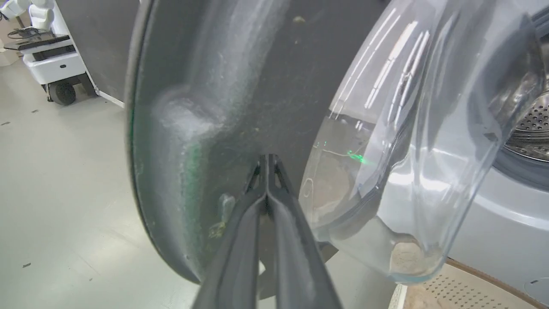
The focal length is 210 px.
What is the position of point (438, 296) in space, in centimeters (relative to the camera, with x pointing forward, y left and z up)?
(44.6, -37.5, -32.9)

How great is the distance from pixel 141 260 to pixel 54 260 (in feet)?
0.886

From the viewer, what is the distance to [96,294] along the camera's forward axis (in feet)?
1.761

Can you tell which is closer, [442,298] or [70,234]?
[442,298]

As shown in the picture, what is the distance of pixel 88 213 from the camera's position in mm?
713

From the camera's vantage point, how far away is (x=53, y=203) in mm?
721

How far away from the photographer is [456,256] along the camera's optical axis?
52.2 cm

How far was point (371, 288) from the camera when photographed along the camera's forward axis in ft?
1.715

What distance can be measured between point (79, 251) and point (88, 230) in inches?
2.74

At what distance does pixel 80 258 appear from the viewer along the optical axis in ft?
1.986

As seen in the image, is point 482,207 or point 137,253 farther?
point 137,253

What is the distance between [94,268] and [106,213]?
0.182m

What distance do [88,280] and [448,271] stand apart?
0.902 metres

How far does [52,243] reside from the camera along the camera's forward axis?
639mm

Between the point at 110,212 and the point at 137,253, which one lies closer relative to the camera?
the point at 137,253

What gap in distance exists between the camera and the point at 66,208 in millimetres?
718

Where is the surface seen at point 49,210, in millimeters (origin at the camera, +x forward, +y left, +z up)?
(703, 784, -216)
